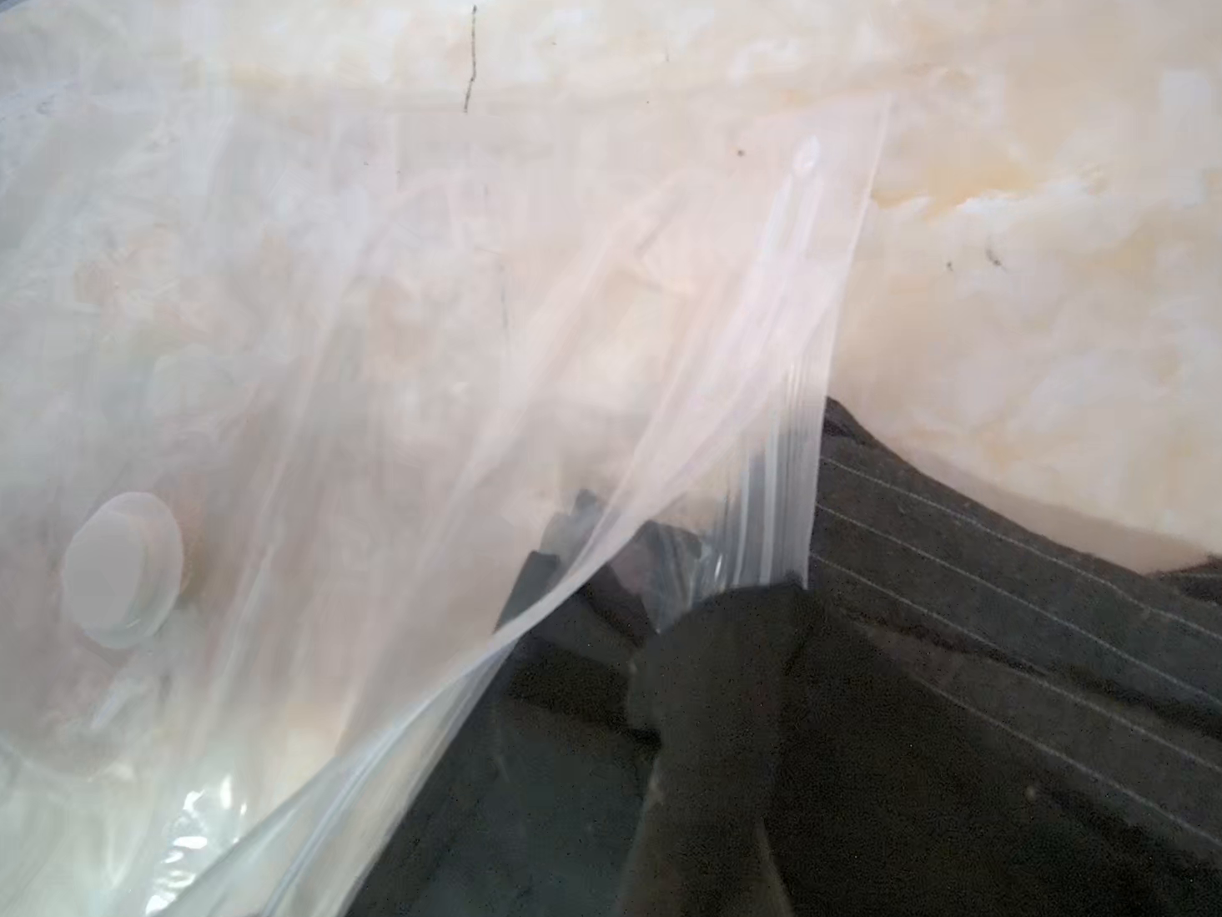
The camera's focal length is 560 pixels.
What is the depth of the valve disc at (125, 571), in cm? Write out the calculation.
True size ≈ 6.1 cm
Opposite edges: (77, 627), (174, 516)
Size in the image = √((174 - 77)² + (627 - 516)²) = 147 px
Depth = focal length × true size / size in the image = 560 × 6.1 / 147 = 23.2 cm
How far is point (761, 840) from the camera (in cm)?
7.1
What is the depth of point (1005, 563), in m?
0.132
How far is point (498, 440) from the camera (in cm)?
19.5
